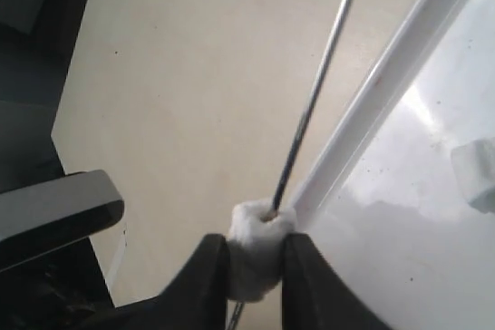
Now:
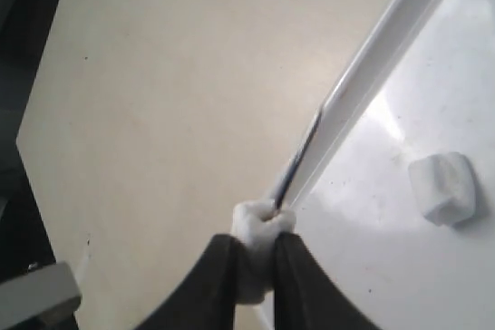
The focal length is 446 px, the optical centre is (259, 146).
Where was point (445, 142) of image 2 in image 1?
[489, 127]
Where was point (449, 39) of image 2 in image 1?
[491, 20]
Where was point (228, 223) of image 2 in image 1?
hidden
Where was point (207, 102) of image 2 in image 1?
[238, 93]
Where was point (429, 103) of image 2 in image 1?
[471, 87]
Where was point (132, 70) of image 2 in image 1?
[162, 63]
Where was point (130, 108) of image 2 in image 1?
[161, 101]
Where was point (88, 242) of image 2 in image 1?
[124, 231]
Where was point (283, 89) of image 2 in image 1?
[315, 77]
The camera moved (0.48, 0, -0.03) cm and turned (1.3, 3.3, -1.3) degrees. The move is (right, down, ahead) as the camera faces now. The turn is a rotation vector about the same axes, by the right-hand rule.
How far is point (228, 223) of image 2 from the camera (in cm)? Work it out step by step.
Same point in image 1: hidden, so can't triangulate
Estimated depth ≈ 29.9 cm
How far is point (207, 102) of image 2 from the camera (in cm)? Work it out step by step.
Same point in image 1: (238, 93)
Lens distortion: small
With the camera's turn undone = (238, 93) rotated by (-1.3, -3.3, 1.3) degrees = (213, 102)
Shift in x = 213 - 207 = 6 px, too small to triangulate
Estimated depth ≈ 34.2 cm
